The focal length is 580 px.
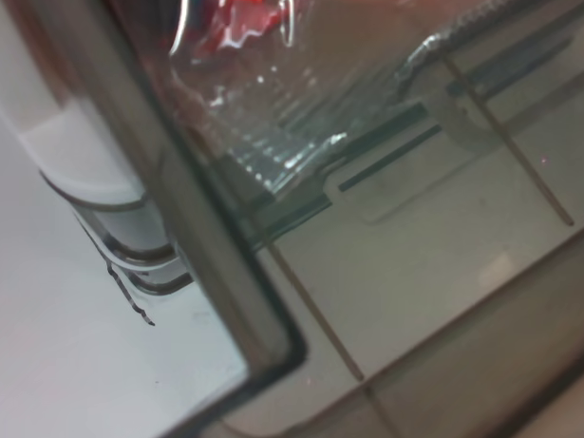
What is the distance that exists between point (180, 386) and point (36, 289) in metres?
0.10

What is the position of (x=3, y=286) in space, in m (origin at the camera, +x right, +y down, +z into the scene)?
(-0.163, 0.038, 0.332)

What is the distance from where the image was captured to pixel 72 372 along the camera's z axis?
32.7 cm

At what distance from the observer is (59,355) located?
328 millimetres

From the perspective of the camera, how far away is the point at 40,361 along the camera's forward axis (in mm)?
327

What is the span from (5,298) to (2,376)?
0.04 m

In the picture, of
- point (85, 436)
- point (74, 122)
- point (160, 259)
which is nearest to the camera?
point (74, 122)

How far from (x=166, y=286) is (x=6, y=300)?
0.321ft

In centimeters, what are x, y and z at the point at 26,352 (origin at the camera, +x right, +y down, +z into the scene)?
(-14.9, 7.5, 32.8)

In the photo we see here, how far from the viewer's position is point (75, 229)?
1.101ft

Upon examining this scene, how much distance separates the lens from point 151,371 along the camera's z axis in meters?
0.33

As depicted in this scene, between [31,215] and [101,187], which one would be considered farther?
[31,215]

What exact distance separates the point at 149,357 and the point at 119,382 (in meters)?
0.02

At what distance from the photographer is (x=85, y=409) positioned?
0.33m

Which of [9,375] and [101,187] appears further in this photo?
[9,375]

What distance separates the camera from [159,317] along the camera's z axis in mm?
329

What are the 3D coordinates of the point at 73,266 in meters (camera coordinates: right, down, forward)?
(-0.124, 0.027, 0.333)

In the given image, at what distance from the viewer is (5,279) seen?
0.33 metres

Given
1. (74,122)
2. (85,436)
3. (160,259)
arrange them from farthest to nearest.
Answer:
1. (85,436)
2. (160,259)
3. (74,122)

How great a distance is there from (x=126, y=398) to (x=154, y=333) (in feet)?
0.13

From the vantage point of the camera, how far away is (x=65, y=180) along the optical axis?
13.7cm

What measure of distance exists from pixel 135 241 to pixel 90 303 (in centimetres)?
14.4

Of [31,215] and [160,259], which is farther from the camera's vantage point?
[31,215]
